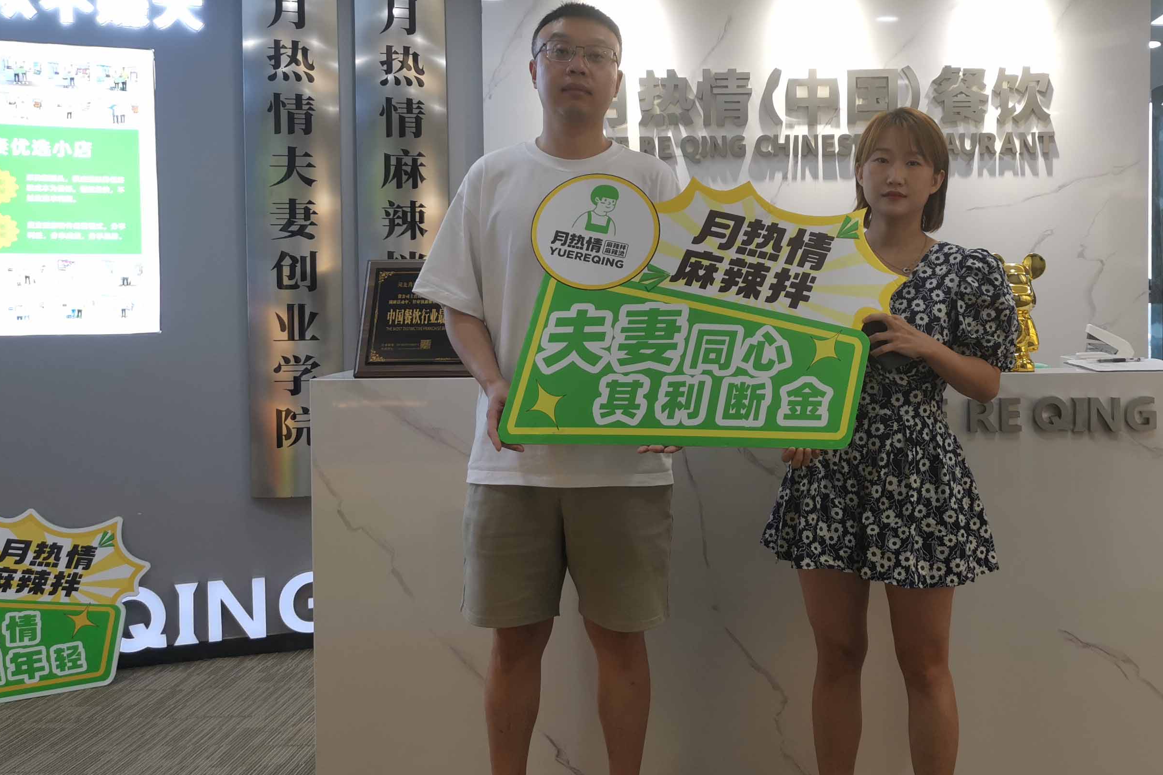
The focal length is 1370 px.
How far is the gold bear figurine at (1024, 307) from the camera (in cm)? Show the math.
Endpoints: (1027, 254), (1027, 372)
Real span ≈ 27.4 cm
Apparent span = 372 - 254 = 118 px
Depth = focal length × real span / apparent span = 1370 × 27.4 / 118 = 318.1 cm
